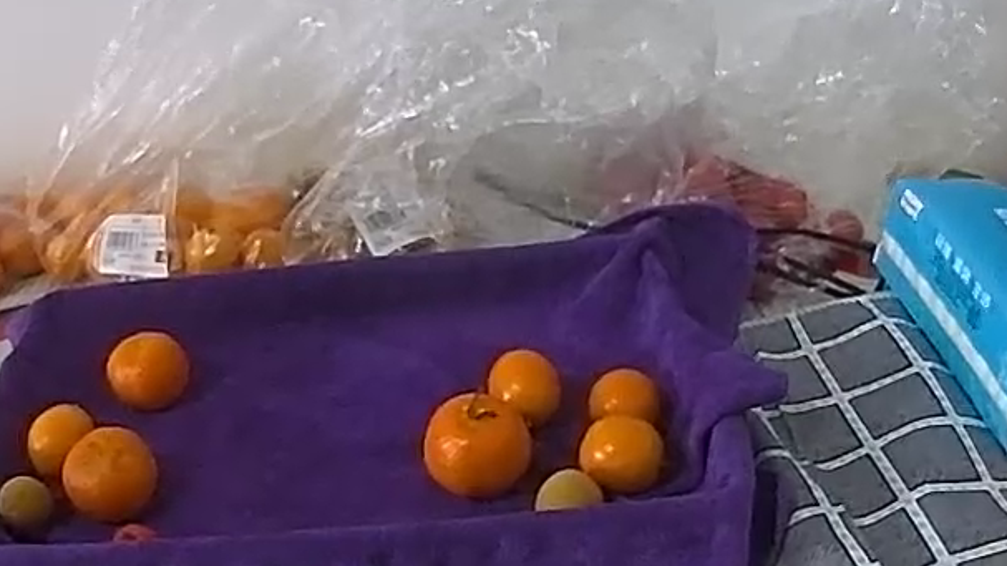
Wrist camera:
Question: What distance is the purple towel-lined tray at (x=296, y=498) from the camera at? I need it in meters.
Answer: 0.425m

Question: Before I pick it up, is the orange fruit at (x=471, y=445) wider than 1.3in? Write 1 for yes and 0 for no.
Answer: 1

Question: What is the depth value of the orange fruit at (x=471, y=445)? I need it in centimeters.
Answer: 40.3cm

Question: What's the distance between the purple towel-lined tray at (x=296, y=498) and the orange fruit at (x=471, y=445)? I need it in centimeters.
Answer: 8.2cm

